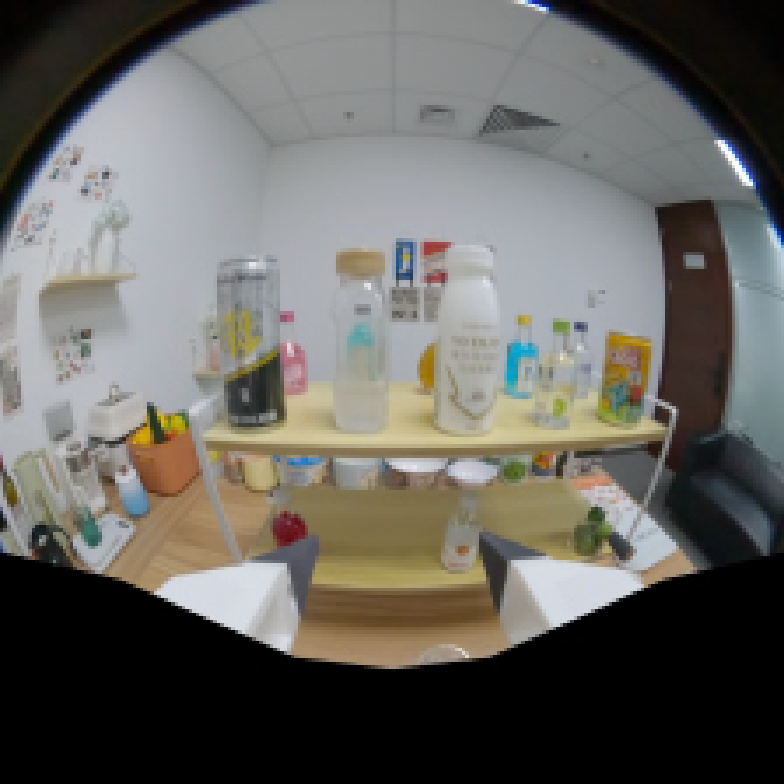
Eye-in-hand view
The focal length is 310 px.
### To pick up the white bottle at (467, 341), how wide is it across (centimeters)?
roughly 5.2 cm

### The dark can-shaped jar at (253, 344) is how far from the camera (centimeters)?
roughly 22.0 cm

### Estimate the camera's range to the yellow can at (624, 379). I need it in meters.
roughly 0.233 m

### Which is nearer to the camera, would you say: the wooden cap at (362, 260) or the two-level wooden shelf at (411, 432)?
the wooden cap

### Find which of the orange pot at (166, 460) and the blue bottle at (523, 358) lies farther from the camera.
the orange pot

